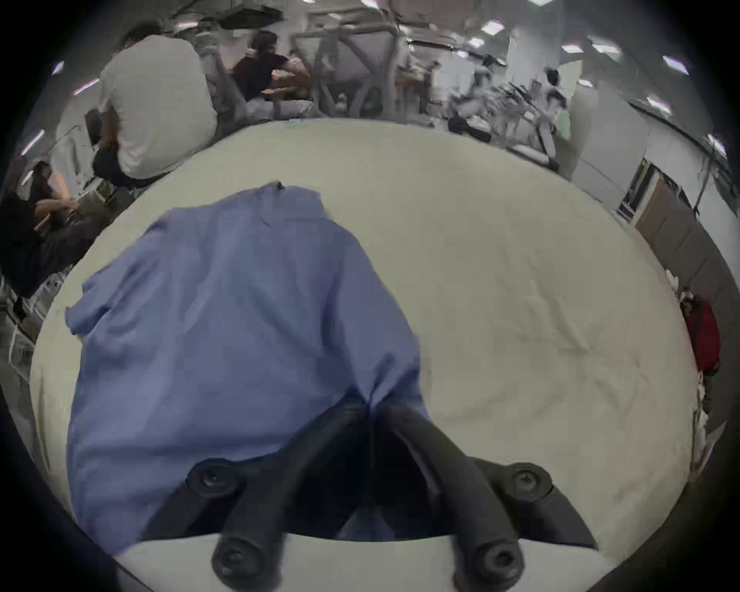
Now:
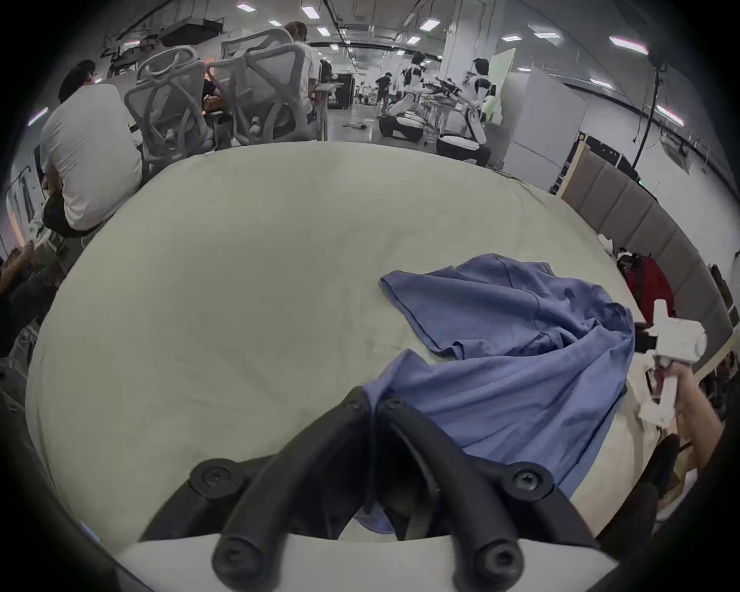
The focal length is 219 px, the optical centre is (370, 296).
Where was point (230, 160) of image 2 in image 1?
[328, 128]
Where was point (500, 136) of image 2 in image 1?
[568, 151]
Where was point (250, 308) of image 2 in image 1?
[458, 295]
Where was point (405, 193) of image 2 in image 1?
[538, 197]
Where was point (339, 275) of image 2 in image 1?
[536, 271]
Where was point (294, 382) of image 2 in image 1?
[539, 399]
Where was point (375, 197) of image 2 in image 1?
[518, 195]
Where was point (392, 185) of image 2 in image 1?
[523, 185]
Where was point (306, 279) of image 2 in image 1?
[509, 269]
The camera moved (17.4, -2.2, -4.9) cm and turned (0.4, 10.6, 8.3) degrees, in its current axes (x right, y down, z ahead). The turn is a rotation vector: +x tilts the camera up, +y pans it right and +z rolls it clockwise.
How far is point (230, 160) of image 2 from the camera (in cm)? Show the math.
In image 1: (328, 128)
Lens distortion: too large to triangulate
Estimated depth ≈ 54.8 cm
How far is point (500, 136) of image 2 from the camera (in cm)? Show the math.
In image 1: (568, 151)
Lens distortion: too large to triangulate
Estimated depth ≈ 223.6 cm
